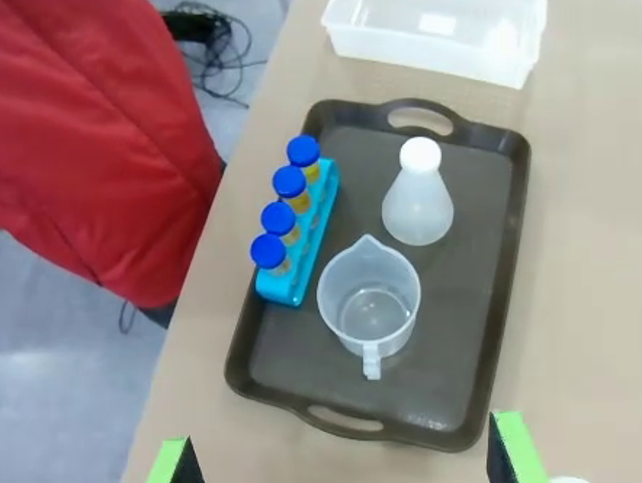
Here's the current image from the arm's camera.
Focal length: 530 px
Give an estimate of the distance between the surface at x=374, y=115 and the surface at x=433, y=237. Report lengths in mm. Approximately 187 millimeters.
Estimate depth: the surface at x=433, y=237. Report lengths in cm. Approximately 59.8 centimeters.
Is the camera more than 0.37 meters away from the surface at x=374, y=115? Yes.
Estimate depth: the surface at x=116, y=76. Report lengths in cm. Approximately 58.6 centimeters.
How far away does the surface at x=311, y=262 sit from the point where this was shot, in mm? Approximately 604 millimeters.
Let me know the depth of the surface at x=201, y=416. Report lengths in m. Approximately 0.575 meters.
